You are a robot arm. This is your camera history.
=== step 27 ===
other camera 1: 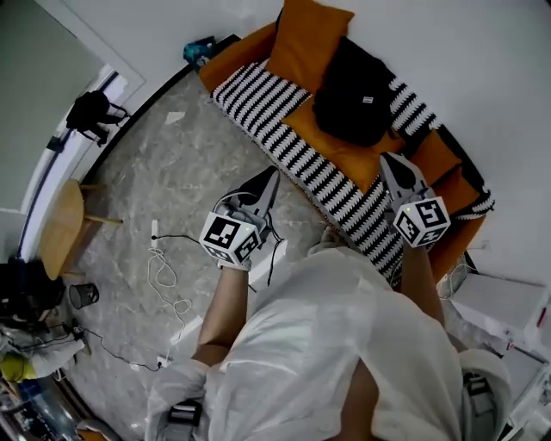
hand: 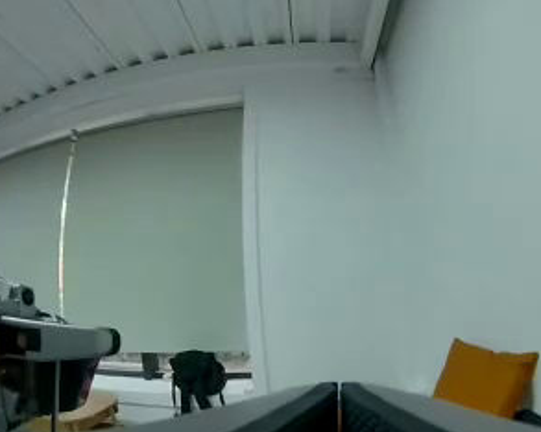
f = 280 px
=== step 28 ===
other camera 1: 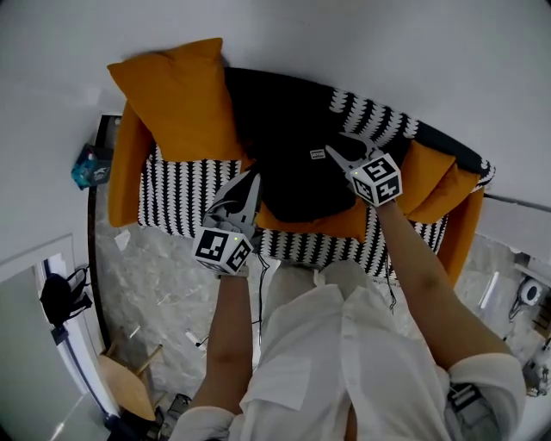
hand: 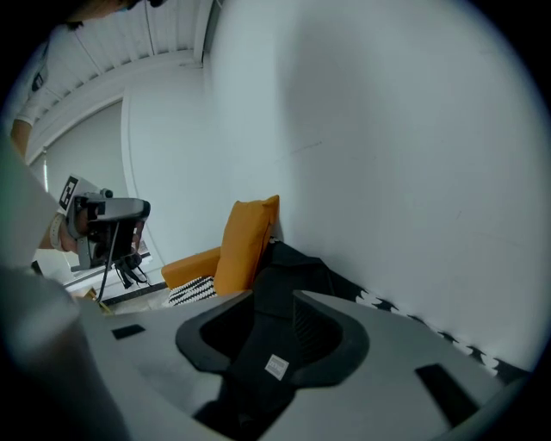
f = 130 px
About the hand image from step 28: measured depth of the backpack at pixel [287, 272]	0.30 meters.
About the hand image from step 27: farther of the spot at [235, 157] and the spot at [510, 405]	The spot at [235, 157].
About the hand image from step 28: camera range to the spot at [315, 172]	0.27 meters.
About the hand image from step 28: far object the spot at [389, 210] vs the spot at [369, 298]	The spot at [369, 298].
